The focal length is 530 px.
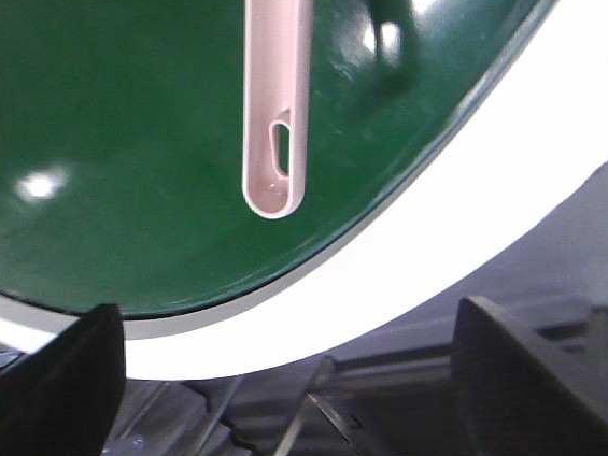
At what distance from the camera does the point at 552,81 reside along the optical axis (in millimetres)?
225

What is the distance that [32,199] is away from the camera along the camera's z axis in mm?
580

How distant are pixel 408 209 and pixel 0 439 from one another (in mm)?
249

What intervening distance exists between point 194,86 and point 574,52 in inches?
9.74

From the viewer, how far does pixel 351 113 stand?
32.6 cm

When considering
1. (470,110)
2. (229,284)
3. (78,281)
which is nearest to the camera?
(470,110)

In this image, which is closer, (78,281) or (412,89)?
(412,89)

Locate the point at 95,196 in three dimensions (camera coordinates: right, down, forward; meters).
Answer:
(-0.206, -0.031, 0.519)

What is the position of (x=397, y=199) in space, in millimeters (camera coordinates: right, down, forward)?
(52, -16, 299)

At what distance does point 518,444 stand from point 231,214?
0.35 metres

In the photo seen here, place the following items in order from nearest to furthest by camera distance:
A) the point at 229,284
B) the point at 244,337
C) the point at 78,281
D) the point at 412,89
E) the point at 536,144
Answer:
1. the point at 536,144
2. the point at 412,89
3. the point at 244,337
4. the point at 229,284
5. the point at 78,281

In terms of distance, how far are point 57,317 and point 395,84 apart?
1.959 ft

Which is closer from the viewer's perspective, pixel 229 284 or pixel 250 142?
pixel 250 142

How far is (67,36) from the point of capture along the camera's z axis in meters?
0.41

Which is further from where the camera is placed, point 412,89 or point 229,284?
point 229,284

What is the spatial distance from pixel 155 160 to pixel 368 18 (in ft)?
0.76

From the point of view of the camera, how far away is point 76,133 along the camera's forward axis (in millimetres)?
473

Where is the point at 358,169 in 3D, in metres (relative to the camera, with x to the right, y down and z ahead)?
(0.036, -0.039, 0.348)

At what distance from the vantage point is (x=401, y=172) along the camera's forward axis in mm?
327

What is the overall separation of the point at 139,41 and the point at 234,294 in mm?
230

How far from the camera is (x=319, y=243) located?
0.41 m

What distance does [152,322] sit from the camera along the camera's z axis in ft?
1.86

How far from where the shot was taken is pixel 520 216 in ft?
0.88
